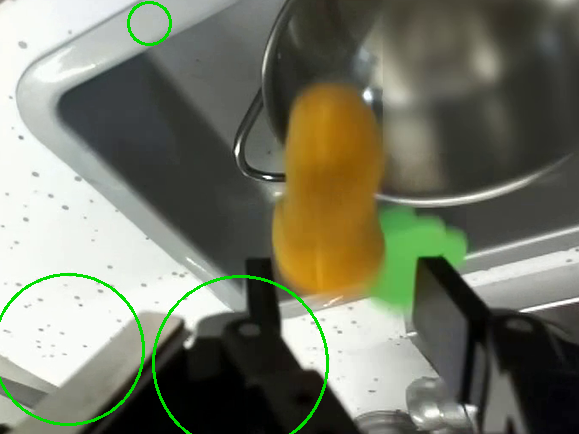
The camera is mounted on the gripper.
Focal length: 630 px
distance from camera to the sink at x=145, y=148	27.7 centimeters
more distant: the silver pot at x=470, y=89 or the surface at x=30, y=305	the surface at x=30, y=305
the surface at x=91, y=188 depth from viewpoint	26.8 centimeters
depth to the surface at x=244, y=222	33.5 centimeters
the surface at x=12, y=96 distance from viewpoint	22.9 centimeters
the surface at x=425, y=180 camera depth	27.8 centimeters
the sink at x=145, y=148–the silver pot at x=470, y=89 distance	14.0 centimeters
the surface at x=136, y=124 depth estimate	27.1 centimeters
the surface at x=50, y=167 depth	25.9 centimeters
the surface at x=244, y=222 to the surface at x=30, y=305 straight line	13.1 centimeters
